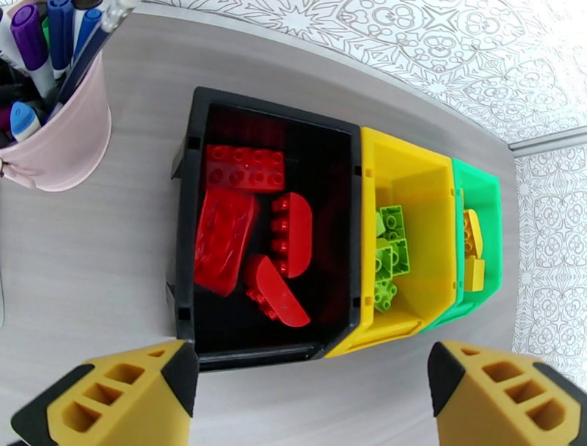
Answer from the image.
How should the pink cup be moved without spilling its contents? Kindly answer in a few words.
Keep it upright and move it slowly.
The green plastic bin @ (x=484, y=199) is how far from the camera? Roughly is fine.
~13 inches
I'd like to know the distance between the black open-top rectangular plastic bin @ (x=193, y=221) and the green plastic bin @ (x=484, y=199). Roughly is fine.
~13 inches
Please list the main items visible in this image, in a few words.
Plastic bins, toy bricks, pens, pink cup, gripper fingers, table.
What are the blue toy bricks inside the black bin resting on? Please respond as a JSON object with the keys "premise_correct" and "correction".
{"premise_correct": false, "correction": "The toy bricks inside the black bin are red, not blue; they rest on the floor of the bin."}
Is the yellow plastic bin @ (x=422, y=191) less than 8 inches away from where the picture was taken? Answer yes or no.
no
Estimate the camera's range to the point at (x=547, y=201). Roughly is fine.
~21 inches
